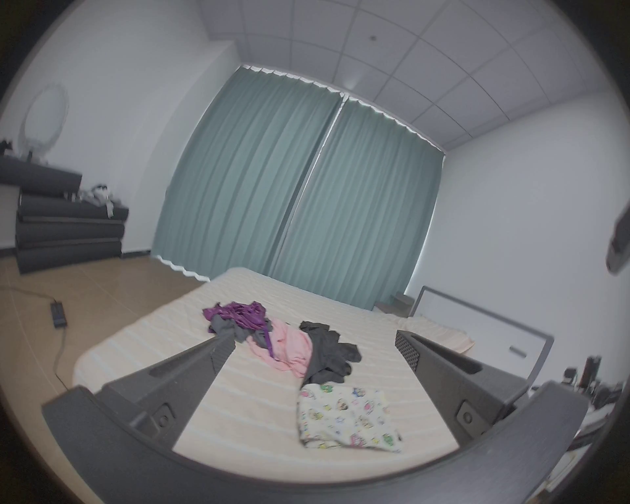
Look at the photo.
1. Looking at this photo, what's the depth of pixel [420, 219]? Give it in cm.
202.6
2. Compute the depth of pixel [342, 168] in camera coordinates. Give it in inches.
72.7
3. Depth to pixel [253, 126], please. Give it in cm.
168.2
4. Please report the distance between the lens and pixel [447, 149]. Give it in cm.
190.4
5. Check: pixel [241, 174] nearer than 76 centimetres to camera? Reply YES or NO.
NO
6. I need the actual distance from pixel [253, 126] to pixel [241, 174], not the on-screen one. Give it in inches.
24.8
